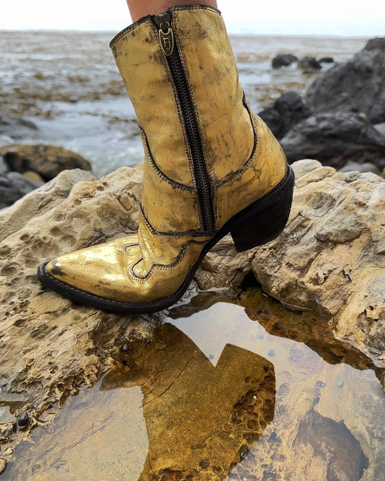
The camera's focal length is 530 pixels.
For this image, determine the depth of the black zipper.
Answer:
19.9 inches
What distance separates the gold cowboy boot located at column 182, row 169 from the black zipper located at column 187, row 118?
Answer:
2.0 inches
how far the spot at column 198, row 306 from the zipper pull tab located at column 165, row 33
Answer:
12.9 inches
Could you work out the distance between the boot sole located at column 239, row 229 and the spot at column 16, row 369?
Answer:
11.1 inches
Can you tell how far the zipper pull tab is from the camera?
Answer:
18.5 inches
What's the camera's distance to the gold cowboy boot?
Answer:
20.9 inches
